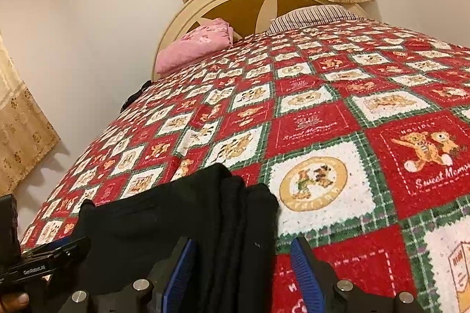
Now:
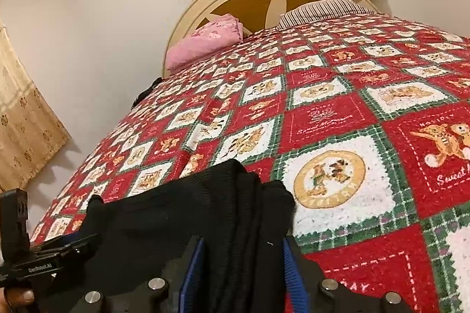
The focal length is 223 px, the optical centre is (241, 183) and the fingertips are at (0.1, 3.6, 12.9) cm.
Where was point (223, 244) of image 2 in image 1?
[209, 245]
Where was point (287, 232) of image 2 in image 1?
[274, 233]
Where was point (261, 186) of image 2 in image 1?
[246, 190]
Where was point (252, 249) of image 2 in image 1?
[237, 250]
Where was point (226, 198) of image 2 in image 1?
[213, 201]
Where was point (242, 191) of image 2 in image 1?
[227, 194]
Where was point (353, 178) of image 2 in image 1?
[336, 183]
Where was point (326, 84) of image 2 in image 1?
[314, 92]
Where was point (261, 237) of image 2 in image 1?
[246, 238]
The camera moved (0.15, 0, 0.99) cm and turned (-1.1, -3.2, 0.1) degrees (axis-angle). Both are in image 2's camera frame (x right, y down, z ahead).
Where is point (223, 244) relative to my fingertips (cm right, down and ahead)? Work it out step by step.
In image 1: (209, 245)
Lens distortion: small
Without the rotation = (209, 245) rotated by (1.1, 3.2, -0.1) degrees = (222, 240)
Disparity in y = 240 - 244 = -4 px, too small to triangulate
Depth ≈ 12.0 cm
Right of the camera = (x - centre x) · depth / focal length = (223 - 241) · 12.0 / 223 = -1.0 cm
Down from the camera = (y - centre y) · depth / focal length = (244 - 183) · 12.0 / 223 = 3.3 cm
Offset = (right, down, depth) - fingertips = (-1.0, 3.3, 12.0) - (0.1, 3.6, 12.9) = (-1.1, -0.3, -0.9) cm
Would the fingertips close on that exact spot? yes
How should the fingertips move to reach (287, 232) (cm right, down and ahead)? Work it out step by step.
In image 1: (274, 233)
Lens distortion: small
Without the rotation = (274, 233) rotated by (1.1, 3.2, -0.1) degrees = (287, 229)
Disparity in y = 229 - 232 = -3 px, too small to triangulate
Depth ≈ 12.2 cm
Right of the camera = (x - centre x) · depth / focal length = (287 - 241) · 12.2 / 223 = 2.5 cm
Down from the camera = (y - centre y) · depth / focal length = (232 - 183) · 12.2 / 223 = 2.7 cm
Offset = (right, down, depth) - fingertips = (2.5, 2.7, 12.2) - (0.1, 3.6, 12.9) = (2.4, -0.9, -0.7) cm
Would the fingertips close on that exact spot? maybe
